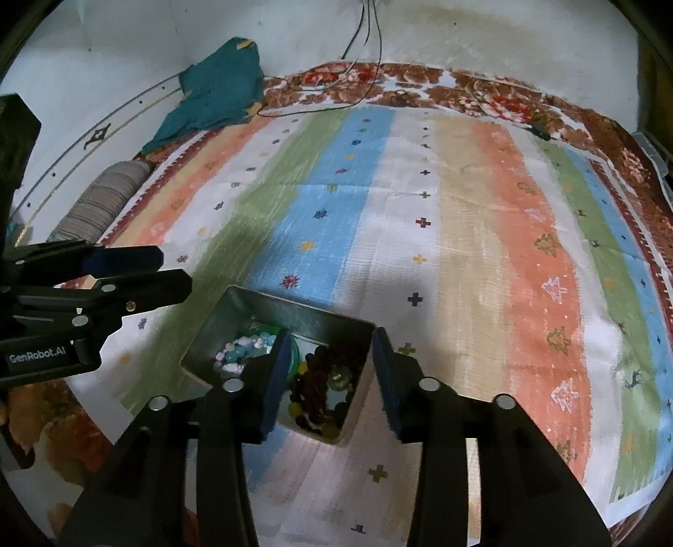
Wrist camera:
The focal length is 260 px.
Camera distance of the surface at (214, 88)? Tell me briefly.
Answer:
In this image, the depth of the surface at (214, 88) is roughly 692 mm.
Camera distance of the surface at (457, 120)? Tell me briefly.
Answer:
In this image, the depth of the surface at (457, 120) is roughly 522 mm.
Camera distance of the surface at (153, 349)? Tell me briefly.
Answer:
In this image, the depth of the surface at (153, 349) is roughly 250 mm.
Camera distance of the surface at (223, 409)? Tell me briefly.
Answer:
In this image, the depth of the surface at (223, 409) is roughly 64 mm.
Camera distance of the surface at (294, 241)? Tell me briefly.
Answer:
In this image, the depth of the surface at (294, 241) is roughly 337 mm.
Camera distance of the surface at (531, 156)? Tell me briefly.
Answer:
In this image, the depth of the surface at (531, 156) is roughly 411 mm.
